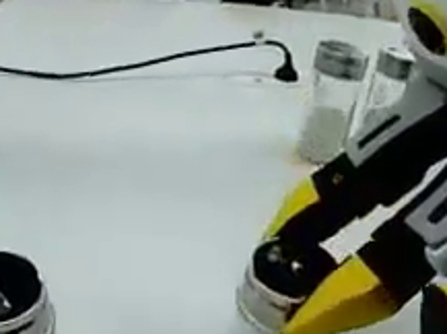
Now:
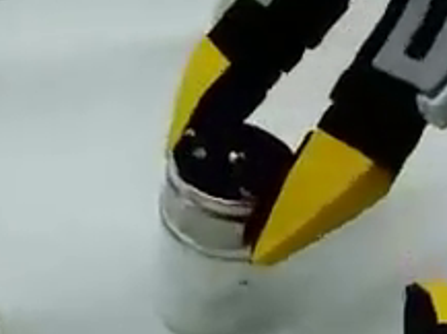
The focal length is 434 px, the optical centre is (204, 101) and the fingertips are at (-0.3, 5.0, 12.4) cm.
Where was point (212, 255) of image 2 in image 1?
[267, 333]
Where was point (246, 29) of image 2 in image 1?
[338, 179]
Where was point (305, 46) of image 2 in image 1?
[379, 202]
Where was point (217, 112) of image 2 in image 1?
[298, 233]
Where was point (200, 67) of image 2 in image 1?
[296, 198]
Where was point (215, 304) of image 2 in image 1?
out of view
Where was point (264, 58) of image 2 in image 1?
[345, 203]
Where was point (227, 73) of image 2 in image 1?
[314, 205]
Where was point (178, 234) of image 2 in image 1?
[248, 316]
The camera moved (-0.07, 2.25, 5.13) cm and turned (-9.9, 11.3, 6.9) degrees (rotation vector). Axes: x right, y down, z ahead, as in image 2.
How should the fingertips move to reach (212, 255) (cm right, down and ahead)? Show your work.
Same point in image 1: (267, 333)
Lens distortion: too large to triangulate
Depth by eye ≈ 13.8 cm
Right of the camera ≈ 0.3 cm
Down from the camera ≈ 5.1 cm
Offset = (right, down, depth) - fingertips = (0.3, 5.1, 13.8) - (-0.3, 5.0, 12.4) = (0.6, 0.1, 1.4) cm
Would the fingertips close on that exact spot? maybe
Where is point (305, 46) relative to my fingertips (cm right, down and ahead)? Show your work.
Same point in image 1: (379, 202)
Lens distortion: too large to triangulate
Depth by eye ≈ 16.3 cm
Right of the camera = (x - centre x) · depth / focal length = (305 - 204) · 16.3 / 434 = 3.8 cm
Down from the camera = (y - centre y) · depth / focal length = (46 - 101) · 16.3 / 434 = -2.1 cm
Offset = (right, down, depth) - fingertips = (3.8, -2.1, 16.3) - (-0.3, 5.0, 12.4) = (4.1, -7.1, 3.9) cm
Would the fingertips close on that exact spot? no
